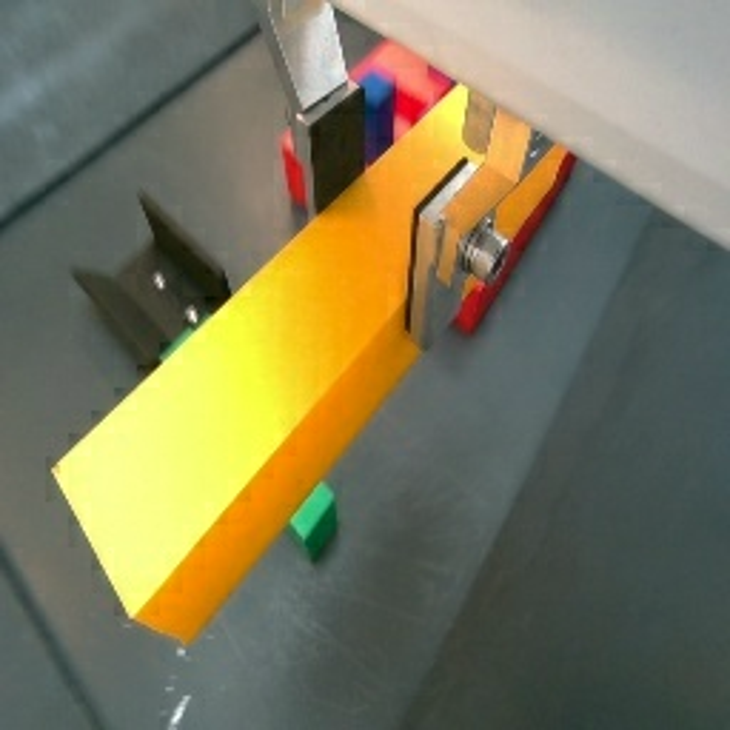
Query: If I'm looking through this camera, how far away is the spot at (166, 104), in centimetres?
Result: The camera sees the spot at (166, 104) at a depth of 57 centimetres.
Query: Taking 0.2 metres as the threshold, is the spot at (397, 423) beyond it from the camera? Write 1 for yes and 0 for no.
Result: 1
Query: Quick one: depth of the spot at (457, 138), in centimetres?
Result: In this image, the depth of the spot at (457, 138) is roughly 18 centimetres.
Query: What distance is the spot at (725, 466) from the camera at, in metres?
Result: From the lens, the spot at (725, 466) is about 0.25 metres away.
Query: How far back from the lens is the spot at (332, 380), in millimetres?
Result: Measured from the camera, the spot at (332, 380) is 128 millimetres away.
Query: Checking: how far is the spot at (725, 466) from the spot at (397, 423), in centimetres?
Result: The distance separating the spot at (725, 466) and the spot at (397, 423) is roughly 22 centimetres.
